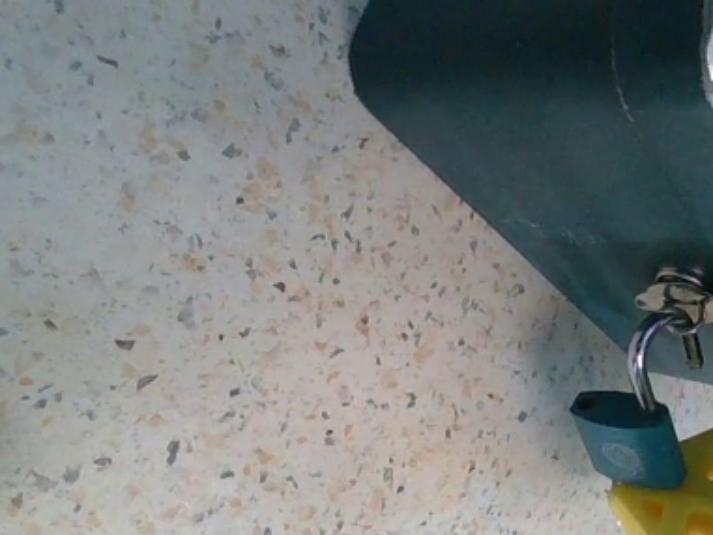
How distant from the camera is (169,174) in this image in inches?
4.94

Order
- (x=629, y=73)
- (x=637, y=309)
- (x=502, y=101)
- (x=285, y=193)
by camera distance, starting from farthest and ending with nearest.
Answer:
(x=637, y=309) > (x=285, y=193) > (x=502, y=101) > (x=629, y=73)

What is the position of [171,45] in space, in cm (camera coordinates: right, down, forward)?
(-2.9, -3.5, 12.4)

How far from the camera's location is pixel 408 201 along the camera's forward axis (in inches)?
6.34

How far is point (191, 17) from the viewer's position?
0.411 ft

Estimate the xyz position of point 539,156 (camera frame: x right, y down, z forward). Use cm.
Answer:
(3.3, -2.0, 13.1)

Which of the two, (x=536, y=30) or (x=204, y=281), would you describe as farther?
(x=204, y=281)

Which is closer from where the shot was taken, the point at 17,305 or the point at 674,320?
the point at 17,305

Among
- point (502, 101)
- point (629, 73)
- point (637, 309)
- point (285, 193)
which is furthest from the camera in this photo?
point (637, 309)

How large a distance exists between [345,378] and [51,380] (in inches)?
2.32

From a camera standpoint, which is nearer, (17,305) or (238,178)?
(17,305)

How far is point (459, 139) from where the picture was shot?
0.460 feet

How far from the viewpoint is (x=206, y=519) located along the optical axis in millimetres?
136

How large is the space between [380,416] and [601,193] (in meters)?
0.069

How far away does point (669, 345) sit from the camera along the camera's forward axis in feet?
0.650

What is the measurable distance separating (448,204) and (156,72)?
2.86 inches

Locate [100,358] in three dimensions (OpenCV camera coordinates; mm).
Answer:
(-41, 15, 121)

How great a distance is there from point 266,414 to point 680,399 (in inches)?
7.41

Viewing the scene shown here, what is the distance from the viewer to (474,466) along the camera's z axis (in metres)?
0.187

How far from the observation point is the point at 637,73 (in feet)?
0.323

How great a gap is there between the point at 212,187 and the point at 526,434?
0.118 metres

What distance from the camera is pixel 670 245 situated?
0.463ft

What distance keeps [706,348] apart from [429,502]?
8.5 cm
